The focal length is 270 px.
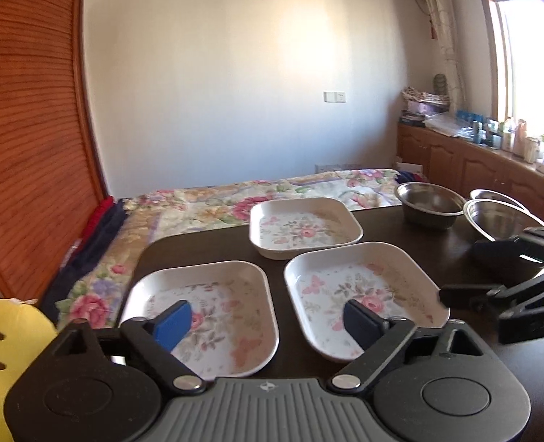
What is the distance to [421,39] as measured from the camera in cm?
168.6

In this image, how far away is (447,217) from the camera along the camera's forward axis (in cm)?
31.8

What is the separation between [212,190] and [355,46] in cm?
162.2

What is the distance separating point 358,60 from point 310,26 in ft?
1.51

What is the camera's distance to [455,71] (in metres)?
1.45

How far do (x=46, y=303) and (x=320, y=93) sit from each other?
81.42 inches

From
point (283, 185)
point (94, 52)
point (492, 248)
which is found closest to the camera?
point (492, 248)

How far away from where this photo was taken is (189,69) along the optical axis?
1668 mm

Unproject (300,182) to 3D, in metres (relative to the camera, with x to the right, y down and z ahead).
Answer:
(0.144, -0.196, 1.331)

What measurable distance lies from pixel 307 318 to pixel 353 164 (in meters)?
2.11

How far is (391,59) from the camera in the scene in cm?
178.2

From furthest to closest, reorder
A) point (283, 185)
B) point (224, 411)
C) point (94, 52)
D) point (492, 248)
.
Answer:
point (94, 52), point (283, 185), point (492, 248), point (224, 411)

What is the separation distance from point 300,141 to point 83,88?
5.162 feet

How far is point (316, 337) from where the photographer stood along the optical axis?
0.21 meters

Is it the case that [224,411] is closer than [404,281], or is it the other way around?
[224,411]

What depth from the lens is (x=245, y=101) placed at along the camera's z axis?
1.84 meters

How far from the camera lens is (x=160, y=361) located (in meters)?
0.07

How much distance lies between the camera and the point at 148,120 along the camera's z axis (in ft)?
5.83

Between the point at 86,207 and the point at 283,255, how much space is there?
96.2 centimetres

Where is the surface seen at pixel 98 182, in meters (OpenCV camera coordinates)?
(-0.753, -0.184, 0.981)

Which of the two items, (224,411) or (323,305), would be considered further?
(323,305)

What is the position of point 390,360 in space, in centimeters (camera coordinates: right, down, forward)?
(3.5, 4.0, 6.6)

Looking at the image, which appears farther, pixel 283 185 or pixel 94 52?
pixel 94 52
